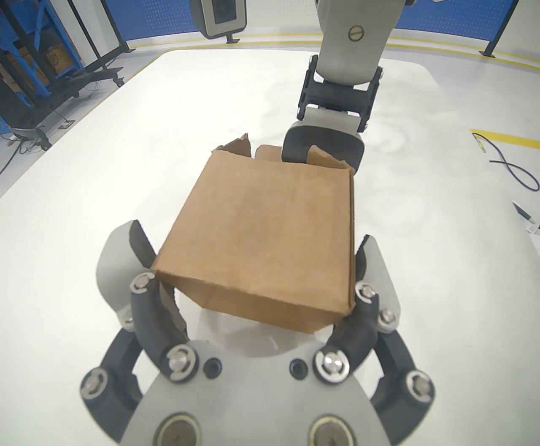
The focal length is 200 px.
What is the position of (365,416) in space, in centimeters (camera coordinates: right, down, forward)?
(2.7, 4.7, 4.7)

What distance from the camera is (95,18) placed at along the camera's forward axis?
212.5 cm

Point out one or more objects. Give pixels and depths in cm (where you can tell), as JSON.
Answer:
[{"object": "carton", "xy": [262, 228], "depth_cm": 8.7}, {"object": "dark cable", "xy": [509, 166]}]

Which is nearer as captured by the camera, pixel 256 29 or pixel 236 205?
pixel 236 205

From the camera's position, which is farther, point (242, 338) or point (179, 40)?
point (179, 40)

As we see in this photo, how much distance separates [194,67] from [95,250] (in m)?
0.417

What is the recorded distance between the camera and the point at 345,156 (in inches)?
5.62

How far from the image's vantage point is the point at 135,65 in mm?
2260

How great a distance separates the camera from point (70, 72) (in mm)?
1988

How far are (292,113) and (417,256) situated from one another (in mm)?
239

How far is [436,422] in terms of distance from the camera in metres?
0.104

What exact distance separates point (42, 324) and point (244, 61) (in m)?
0.519

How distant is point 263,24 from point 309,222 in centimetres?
312.1

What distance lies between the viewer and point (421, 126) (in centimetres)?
26.6

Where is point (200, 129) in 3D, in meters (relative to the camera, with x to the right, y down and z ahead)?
(-0.080, -0.136, 0.278)

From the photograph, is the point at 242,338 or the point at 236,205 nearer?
the point at 236,205

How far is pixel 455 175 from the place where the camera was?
0.213m

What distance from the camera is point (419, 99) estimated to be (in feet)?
1.005
